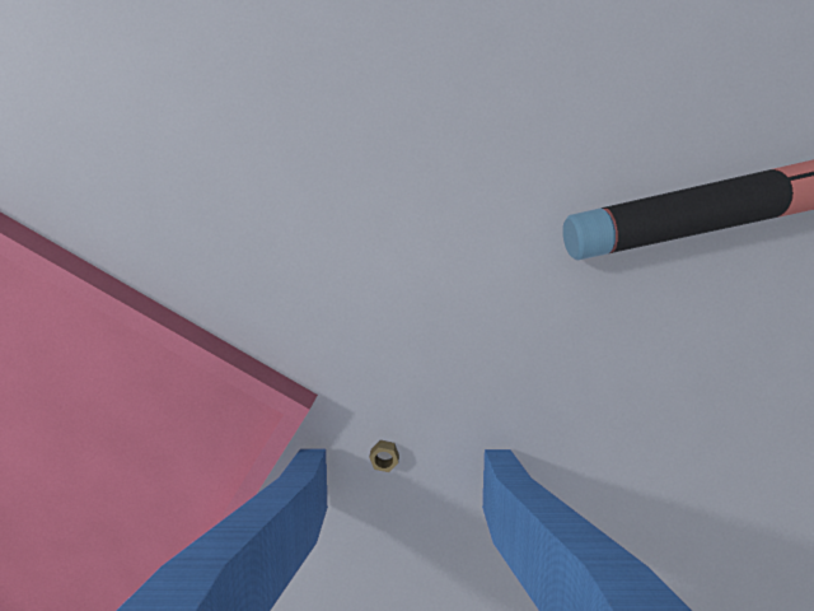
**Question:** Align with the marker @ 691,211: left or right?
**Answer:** right

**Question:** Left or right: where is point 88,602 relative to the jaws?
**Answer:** left

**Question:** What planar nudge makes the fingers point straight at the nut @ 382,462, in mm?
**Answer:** left: 9; up: 5

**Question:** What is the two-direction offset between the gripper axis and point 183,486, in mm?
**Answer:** left: 86; down: 7

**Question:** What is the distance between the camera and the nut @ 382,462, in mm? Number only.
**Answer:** 140

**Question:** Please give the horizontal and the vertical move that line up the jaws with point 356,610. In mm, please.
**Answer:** left: 21; down: 70

